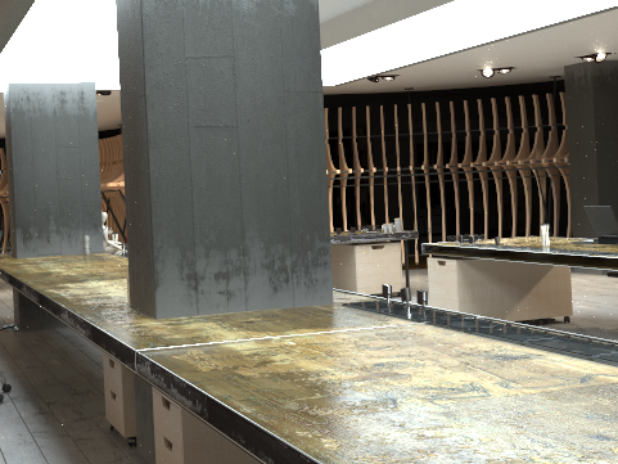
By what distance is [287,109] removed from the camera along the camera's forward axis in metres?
5.53

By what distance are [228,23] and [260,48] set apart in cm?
20

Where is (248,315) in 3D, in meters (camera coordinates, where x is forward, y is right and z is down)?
(5.30, -0.28, 0.39)

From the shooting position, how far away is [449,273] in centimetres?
996

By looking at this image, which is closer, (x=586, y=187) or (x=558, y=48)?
(x=558, y=48)

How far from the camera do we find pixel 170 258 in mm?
5346

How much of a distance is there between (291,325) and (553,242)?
211 inches

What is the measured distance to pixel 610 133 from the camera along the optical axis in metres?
14.8

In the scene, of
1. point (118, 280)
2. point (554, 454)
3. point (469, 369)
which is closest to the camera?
point (554, 454)

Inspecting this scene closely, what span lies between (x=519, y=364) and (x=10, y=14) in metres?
4.92

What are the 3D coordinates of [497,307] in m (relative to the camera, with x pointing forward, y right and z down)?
(9.96, 1.64, 0.66)

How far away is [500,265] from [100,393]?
3.87 metres

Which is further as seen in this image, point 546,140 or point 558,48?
point 546,140

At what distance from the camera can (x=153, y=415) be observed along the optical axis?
5.51 meters

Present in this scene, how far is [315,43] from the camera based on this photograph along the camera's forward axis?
557 cm

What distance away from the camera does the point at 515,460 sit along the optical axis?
2.36 metres

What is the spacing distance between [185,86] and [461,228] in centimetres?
1734

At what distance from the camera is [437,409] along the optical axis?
2.92 metres

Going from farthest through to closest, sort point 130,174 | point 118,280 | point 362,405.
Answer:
point 118,280
point 130,174
point 362,405

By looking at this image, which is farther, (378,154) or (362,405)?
(378,154)

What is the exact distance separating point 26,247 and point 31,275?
2.93m

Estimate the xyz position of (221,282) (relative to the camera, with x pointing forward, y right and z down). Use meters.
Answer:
(5.44, -0.42, 0.24)

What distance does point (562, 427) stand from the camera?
2.65m
